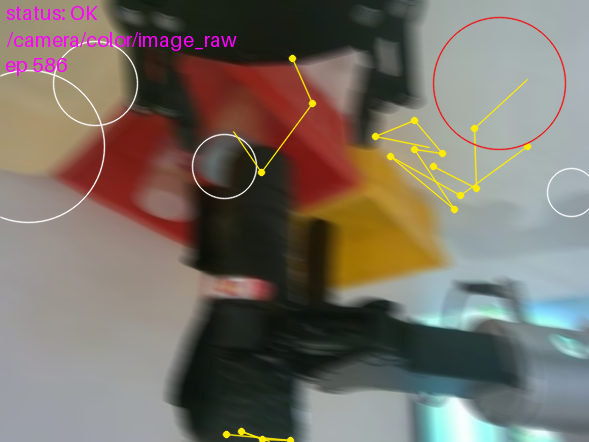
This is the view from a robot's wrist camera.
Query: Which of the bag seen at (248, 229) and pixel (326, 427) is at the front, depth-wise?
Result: The bag seen at (248, 229).
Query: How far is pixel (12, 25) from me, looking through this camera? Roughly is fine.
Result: Approx. 12 in.
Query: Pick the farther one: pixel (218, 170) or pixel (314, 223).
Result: Pixel (314, 223).
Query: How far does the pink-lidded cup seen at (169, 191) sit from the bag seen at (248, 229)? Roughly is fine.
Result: Approx. 6 in.
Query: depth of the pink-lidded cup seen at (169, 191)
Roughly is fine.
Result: Approx. 13 in.
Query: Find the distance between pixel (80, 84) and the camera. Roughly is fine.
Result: Approx. 13 in.
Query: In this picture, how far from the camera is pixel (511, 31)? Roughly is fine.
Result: Approx. 10 in.
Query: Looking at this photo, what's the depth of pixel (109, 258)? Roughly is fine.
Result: Approx. 16 in.
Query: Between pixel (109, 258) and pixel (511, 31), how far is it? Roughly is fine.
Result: Approx. 17 in.
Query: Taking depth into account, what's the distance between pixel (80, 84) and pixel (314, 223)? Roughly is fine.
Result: Approx. 12 in.
